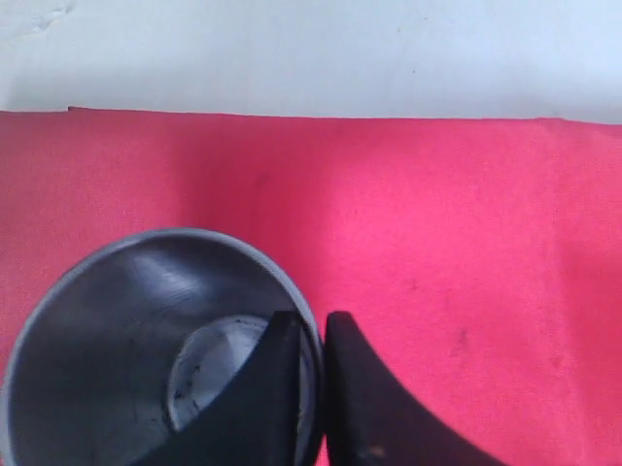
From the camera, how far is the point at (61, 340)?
Approximately 12.2cm.
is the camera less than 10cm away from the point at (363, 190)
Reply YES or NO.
NO
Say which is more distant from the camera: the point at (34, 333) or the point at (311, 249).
That's the point at (311, 249).
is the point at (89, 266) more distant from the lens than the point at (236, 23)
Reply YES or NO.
NO
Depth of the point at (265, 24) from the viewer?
Roughly 26.4cm from the viewpoint.
